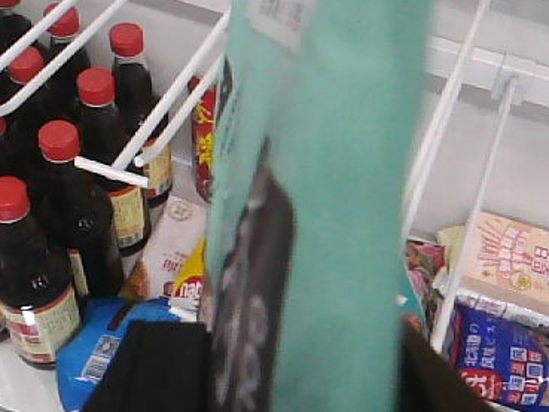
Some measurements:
Q: What's the length of the vector from the spot at column 286, row 411 to the spot at column 524, row 289?
A: 66.9 cm
B: 37.1 cm
A: A
Q: I want to know how far the spot at column 542, row 317 is from the camera.
A: 40.0 cm
B: 123.9 cm
C: 70.4 cm
D: 22.7 cm
A: C
Q: How far does the spot at column 51, row 124 lie from the point of view of this shot?
A: 57.7 cm
B: 96.9 cm
A: A
Q: Which would the camera see as farther away: the spot at column 533, row 339 or the spot at column 298, row 85?
A: the spot at column 298, row 85
B: the spot at column 533, row 339
A: B
Q: How much extra depth does the spot at column 524, row 289 have over the spot at column 268, row 249?
A: 62.0 cm
B: 97.8 cm
A: A
Q: Could you work out the distance between the spot at column 51, row 124 and the spot at column 298, row 85?
A: 37.3 cm
B: 53.3 cm
A: B
